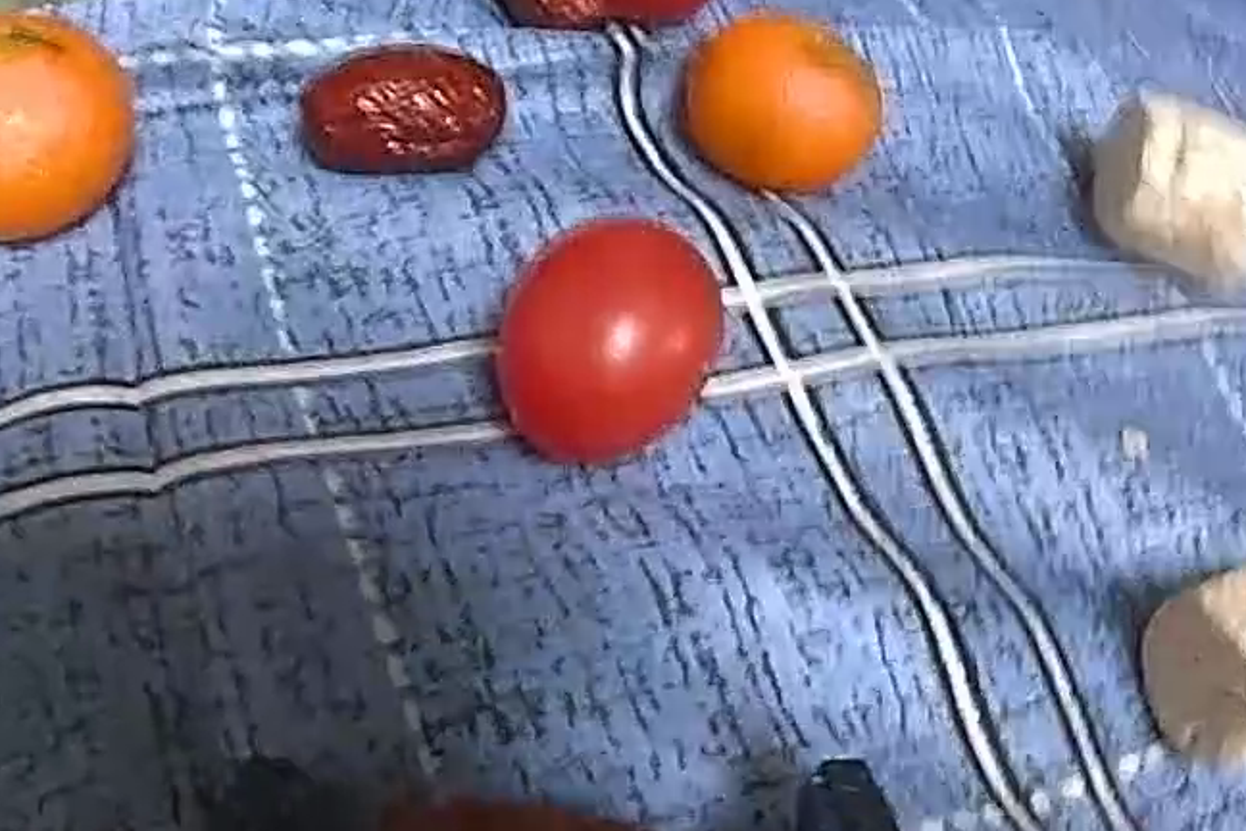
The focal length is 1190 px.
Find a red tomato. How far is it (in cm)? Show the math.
Position in the image: (614, 318)
Endpoints: (579, 463), (636, 219)
Size in pixels = √((636 - 579)² + (463 - 219)²) = 251 px
Actual size ≈ 3.2 cm
Depth = focal length · actual size / size in pixels = 1190 · 3.2 / 251 = 15.2 cm
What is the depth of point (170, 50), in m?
0.177
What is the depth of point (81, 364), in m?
0.152
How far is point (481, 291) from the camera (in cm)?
17.1
